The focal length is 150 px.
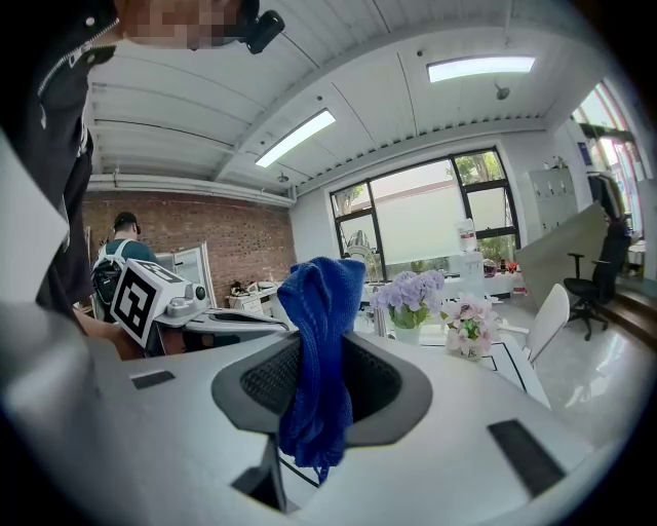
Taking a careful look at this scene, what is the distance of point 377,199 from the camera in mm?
3031

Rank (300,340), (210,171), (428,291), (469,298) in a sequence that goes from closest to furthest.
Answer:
(300,340) < (428,291) < (469,298) < (210,171)

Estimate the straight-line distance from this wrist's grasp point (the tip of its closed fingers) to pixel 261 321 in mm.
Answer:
101

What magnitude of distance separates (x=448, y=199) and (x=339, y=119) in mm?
2288

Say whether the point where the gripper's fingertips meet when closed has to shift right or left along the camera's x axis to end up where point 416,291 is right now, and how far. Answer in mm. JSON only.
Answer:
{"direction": "right", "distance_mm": 157}

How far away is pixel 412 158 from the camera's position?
7.595 ft

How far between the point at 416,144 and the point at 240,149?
9.108 ft

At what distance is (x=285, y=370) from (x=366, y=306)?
3004mm

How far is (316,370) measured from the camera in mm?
82

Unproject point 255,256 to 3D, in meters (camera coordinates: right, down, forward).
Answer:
(-1.488, -0.056, 3.067)

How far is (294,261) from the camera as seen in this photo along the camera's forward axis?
13.064 feet

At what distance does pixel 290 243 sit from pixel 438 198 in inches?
136.12

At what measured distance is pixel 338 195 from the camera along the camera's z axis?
11.426 feet

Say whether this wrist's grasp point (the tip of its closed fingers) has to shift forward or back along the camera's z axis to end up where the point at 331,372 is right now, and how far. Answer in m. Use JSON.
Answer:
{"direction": "back", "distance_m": 0.019}

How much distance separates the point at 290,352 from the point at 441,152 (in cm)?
346.6

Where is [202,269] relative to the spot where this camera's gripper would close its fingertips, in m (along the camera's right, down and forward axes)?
(-1.312, 0.061, 1.291)

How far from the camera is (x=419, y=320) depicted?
25.4 centimetres

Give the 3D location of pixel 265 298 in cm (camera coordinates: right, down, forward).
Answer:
(-126.6, 81.7, 304.1)

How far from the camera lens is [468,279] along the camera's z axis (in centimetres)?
174.9

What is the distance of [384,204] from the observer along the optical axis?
9.745ft

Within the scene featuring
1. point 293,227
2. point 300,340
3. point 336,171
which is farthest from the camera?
point 293,227

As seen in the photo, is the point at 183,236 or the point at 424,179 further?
the point at 424,179

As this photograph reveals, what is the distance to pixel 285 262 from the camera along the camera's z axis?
374.7 cm

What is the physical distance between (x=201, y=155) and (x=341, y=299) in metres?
2.954

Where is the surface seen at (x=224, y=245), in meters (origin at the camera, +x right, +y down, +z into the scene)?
(-1.864, -0.255, 2.531)

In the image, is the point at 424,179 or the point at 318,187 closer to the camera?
the point at 424,179

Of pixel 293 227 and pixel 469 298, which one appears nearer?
pixel 469 298
